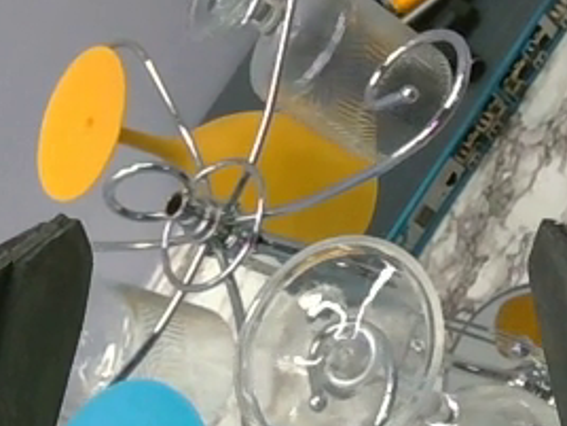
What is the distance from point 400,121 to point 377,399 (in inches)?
7.13

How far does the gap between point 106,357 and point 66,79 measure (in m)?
0.138

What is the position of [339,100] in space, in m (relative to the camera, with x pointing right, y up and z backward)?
(0.026, 0.051, -0.375)

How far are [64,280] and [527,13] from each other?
1.824 feet

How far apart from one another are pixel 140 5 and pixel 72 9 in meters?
0.064

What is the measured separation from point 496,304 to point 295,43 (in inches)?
12.10

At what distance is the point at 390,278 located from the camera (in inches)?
9.97

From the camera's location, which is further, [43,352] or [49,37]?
[49,37]

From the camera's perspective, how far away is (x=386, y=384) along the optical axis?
9.40 inches

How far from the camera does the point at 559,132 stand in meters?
0.617

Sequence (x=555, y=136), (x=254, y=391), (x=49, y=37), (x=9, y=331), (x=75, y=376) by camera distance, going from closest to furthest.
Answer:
(x=9, y=331) → (x=254, y=391) → (x=75, y=376) → (x=555, y=136) → (x=49, y=37)

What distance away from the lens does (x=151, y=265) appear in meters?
0.881

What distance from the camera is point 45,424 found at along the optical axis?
0.441 ft

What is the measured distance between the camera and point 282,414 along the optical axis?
0.255m

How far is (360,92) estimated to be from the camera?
0.375m

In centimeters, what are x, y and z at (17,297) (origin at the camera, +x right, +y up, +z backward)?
(-3.7, -1.2, -12.1)

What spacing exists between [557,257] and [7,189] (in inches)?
27.44

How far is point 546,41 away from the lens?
634 mm

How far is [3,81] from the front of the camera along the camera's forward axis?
2.378 feet

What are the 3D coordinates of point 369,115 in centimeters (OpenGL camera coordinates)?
(4.0, 4.6, -38.4)

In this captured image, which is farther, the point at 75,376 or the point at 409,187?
the point at 409,187

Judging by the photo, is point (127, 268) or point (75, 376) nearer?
point (75, 376)

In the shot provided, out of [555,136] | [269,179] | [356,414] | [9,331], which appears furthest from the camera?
[555,136]
